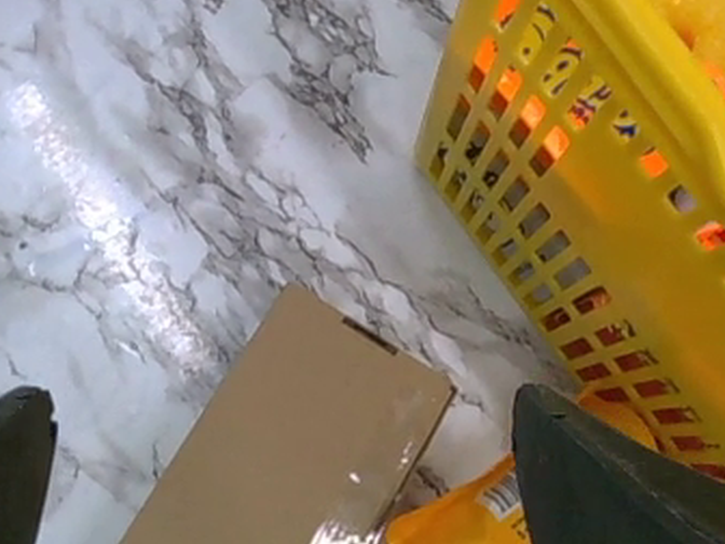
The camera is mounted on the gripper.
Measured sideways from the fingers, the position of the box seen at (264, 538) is 1.5 centimeters to the left.
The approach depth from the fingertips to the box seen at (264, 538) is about 7.7 centimeters.
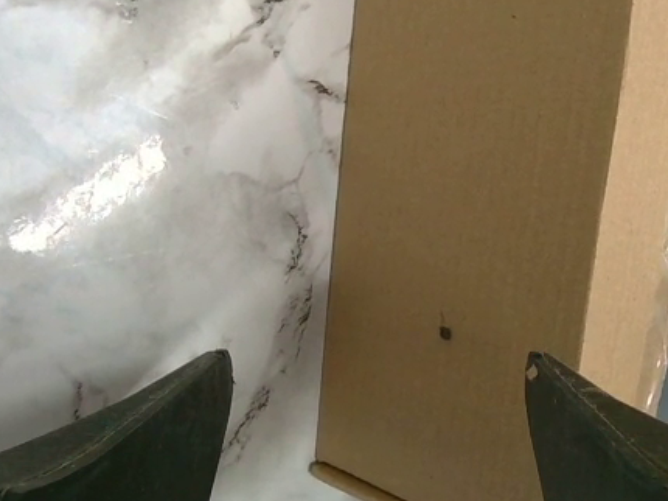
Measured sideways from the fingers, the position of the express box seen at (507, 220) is 3.5 centimeters to the right.
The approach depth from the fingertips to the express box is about 3.9 centimeters.
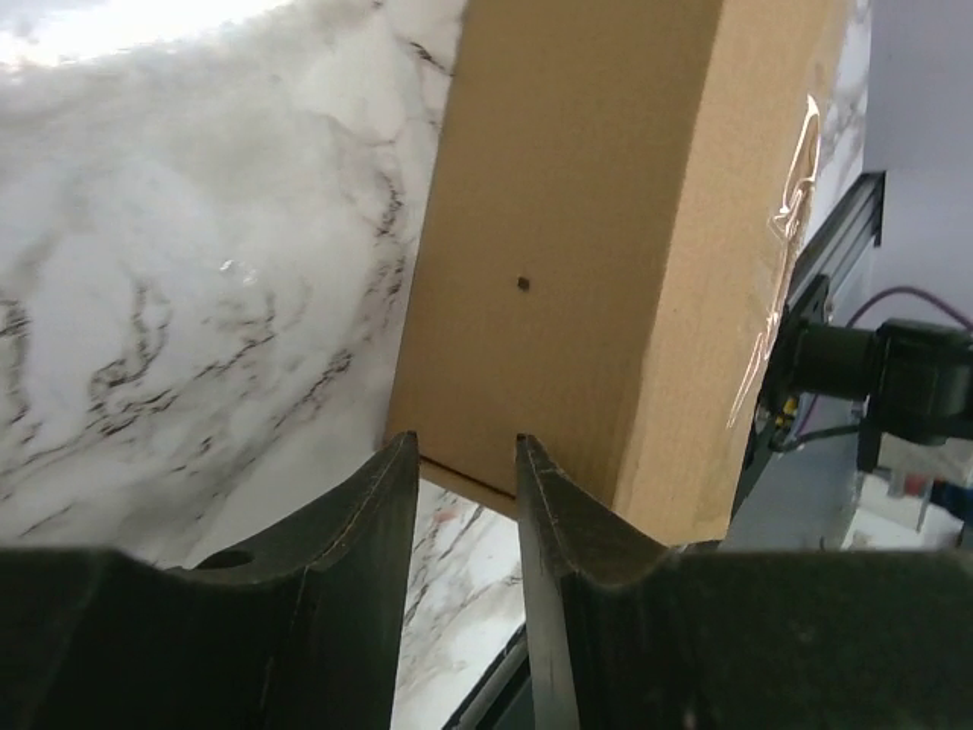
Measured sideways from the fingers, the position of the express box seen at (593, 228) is 3.2 centimeters to the right.
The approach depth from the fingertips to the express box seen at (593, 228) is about 4.2 centimeters.
